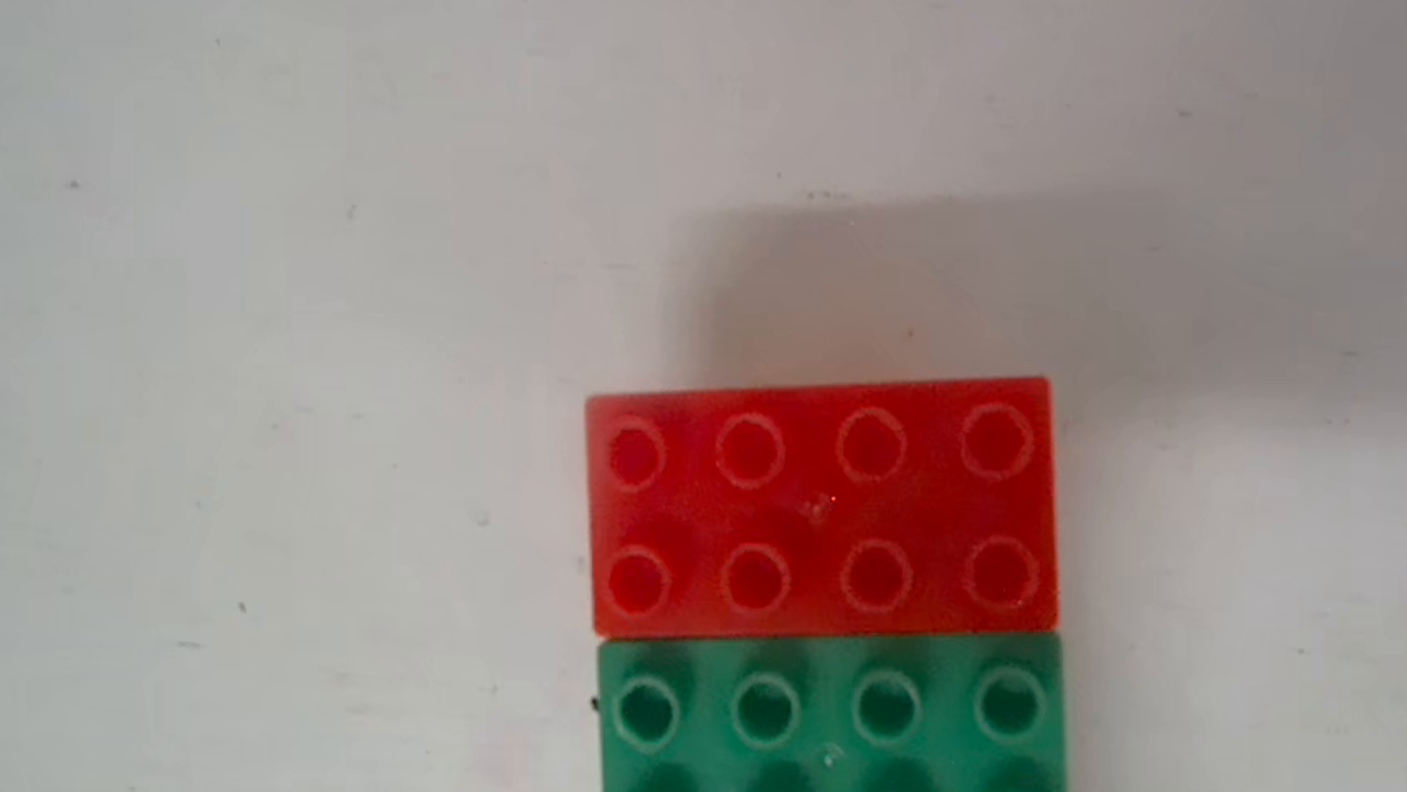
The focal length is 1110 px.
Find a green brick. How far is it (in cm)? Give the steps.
Pixel: (862, 751)
Edge pixels: (604, 767), (1064, 758)
Size in the image = sqrt((1064 - 604)^2 + (767 - 758)^2) = 460 px
Real size: about 6.1 cm
Distance from the camera = focal length * real size / size in the image = 1110 * 6.1 / 460 = 14.7 cm
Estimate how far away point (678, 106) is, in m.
0.189
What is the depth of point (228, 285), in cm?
19.4
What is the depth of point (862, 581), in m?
0.148
